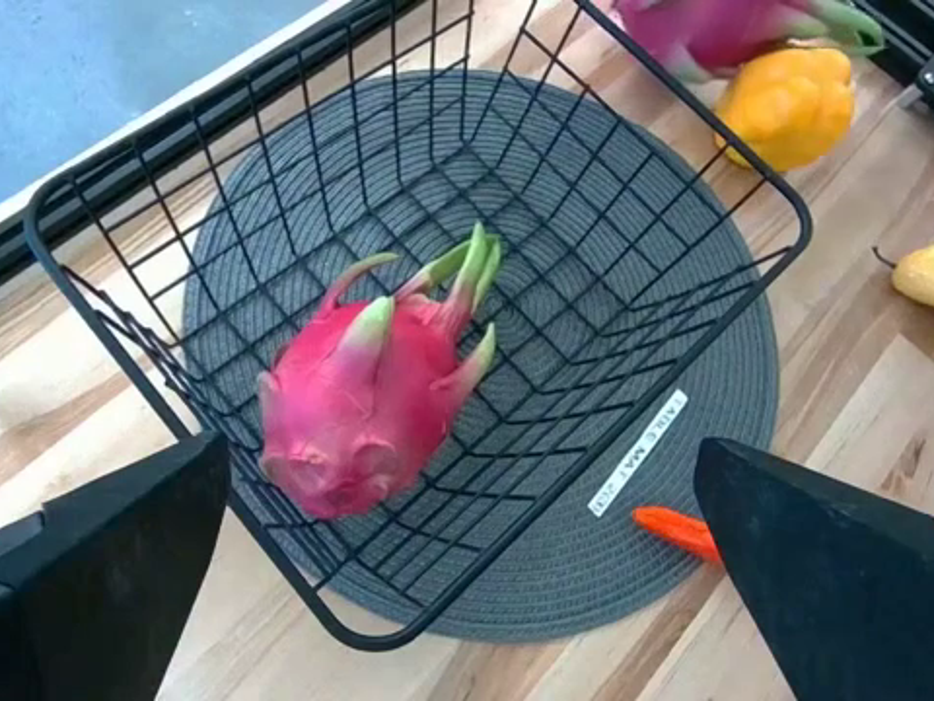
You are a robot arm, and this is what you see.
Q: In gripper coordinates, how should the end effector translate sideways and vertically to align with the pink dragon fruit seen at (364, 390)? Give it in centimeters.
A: left by 3.4 cm, down by 5.2 cm
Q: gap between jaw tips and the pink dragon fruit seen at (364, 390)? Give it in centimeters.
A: 16.7 cm
